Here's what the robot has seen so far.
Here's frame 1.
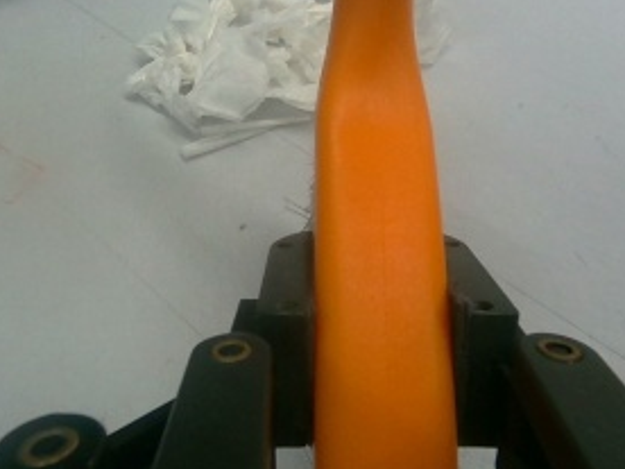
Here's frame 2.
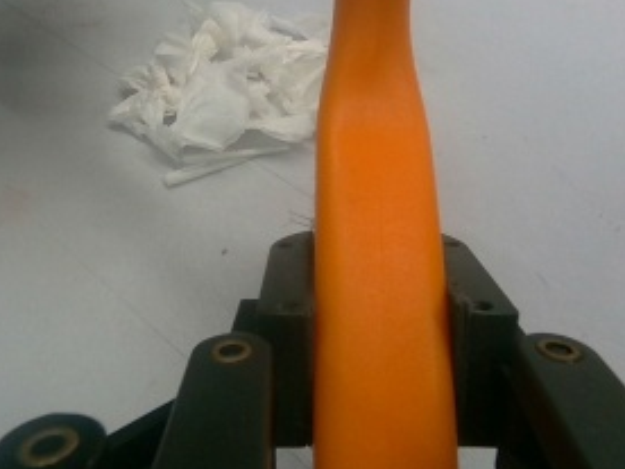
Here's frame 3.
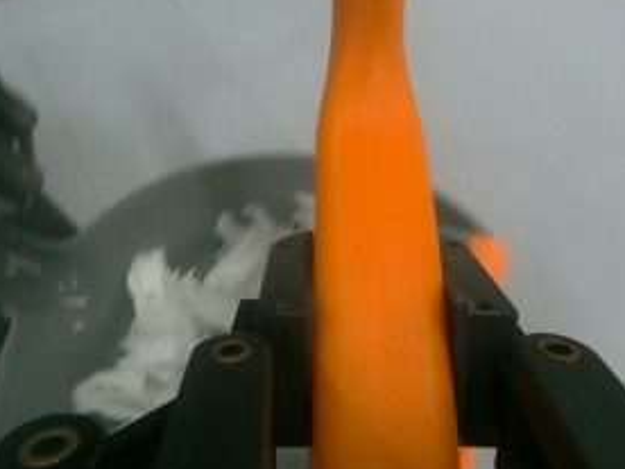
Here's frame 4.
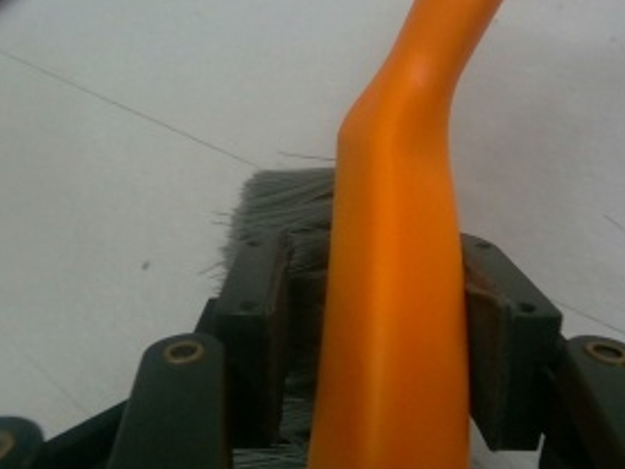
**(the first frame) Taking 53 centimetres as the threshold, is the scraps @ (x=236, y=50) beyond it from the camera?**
No

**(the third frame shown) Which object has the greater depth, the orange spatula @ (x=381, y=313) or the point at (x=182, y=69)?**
The point at (x=182, y=69)

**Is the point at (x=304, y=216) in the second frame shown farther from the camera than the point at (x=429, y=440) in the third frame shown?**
Yes

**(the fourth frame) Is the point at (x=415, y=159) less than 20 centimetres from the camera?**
Yes

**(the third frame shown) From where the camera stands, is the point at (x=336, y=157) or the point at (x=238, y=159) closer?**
The point at (x=336, y=157)

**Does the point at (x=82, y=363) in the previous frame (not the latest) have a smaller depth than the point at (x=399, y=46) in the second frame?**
No

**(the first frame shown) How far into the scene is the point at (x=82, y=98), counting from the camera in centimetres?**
26.1 centimetres

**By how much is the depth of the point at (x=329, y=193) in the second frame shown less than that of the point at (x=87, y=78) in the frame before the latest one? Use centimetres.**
18.7 centimetres

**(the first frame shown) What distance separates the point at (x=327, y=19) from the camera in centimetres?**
25.4 centimetres

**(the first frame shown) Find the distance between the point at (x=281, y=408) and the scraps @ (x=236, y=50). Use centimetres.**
18.9 centimetres

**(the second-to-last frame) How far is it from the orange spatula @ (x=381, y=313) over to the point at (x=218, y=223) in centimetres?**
13.7 centimetres

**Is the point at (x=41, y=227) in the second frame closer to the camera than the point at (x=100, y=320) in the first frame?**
No

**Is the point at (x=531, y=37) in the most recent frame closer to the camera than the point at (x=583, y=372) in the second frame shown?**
No

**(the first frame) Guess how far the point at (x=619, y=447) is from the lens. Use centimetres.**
5.2 centimetres

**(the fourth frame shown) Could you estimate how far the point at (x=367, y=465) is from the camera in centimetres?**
6.8 centimetres

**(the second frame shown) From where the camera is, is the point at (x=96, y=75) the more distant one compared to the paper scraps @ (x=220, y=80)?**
Yes

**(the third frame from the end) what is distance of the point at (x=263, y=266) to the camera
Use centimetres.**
21.5 centimetres

